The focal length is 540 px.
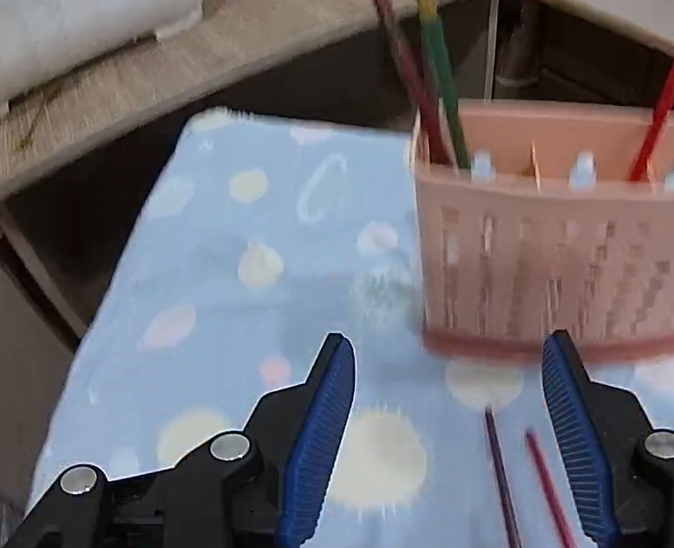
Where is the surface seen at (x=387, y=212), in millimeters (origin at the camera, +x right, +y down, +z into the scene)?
(39, -48, 413)

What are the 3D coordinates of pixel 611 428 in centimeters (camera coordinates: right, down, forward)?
(4.5, 2.8, 8.0)

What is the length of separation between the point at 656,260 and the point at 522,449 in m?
0.13

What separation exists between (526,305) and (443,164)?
9.0cm

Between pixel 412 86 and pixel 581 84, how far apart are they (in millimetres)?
720

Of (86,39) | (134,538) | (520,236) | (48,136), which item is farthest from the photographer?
(86,39)

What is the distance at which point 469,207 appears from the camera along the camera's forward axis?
0.24m

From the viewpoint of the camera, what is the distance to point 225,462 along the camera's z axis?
0.265 feet

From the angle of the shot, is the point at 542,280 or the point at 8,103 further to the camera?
the point at 8,103

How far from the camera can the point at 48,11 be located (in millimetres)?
450

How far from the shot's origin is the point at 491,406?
0.30 metres

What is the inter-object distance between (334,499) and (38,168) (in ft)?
1.29

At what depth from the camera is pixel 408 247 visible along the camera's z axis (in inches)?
15.39

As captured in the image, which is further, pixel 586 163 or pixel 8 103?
pixel 8 103

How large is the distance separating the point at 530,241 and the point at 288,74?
35.58 inches

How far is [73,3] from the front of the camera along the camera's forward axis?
0.46m

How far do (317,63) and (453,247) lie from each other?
885 mm

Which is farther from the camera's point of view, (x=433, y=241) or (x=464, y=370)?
(x=464, y=370)

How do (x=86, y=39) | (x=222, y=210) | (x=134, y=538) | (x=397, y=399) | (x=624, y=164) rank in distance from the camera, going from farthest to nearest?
(x=86, y=39), (x=222, y=210), (x=397, y=399), (x=624, y=164), (x=134, y=538)

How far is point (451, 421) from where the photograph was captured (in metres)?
0.30

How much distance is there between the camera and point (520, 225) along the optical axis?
0.774 ft

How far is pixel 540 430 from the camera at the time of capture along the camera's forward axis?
28.7 centimetres

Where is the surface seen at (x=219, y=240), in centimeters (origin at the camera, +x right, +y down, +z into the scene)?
(-9.3, -2.5, 41.3)
